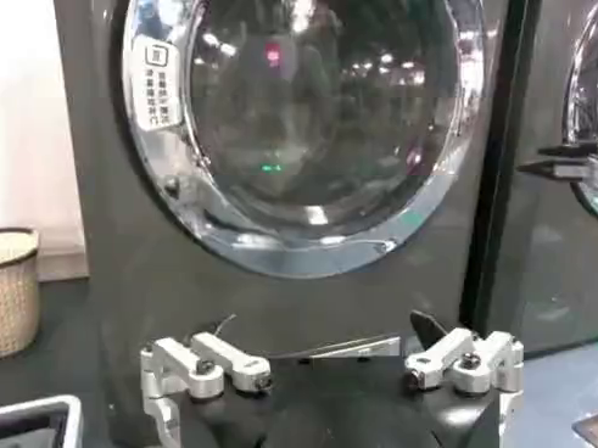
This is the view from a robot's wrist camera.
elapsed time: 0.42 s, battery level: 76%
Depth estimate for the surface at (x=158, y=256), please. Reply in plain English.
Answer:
Estimated at 57.4 cm.
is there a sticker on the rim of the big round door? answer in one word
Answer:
yes
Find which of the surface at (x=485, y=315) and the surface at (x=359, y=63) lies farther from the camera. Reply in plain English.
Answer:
It's the surface at (x=485, y=315).
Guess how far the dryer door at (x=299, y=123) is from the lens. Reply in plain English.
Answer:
Roughly 62.6 cm.
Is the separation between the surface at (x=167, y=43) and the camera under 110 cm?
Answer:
yes
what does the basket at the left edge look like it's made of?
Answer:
woven wicker or similar
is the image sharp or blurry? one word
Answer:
blurry
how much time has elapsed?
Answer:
0.42 seconds have elapsed.
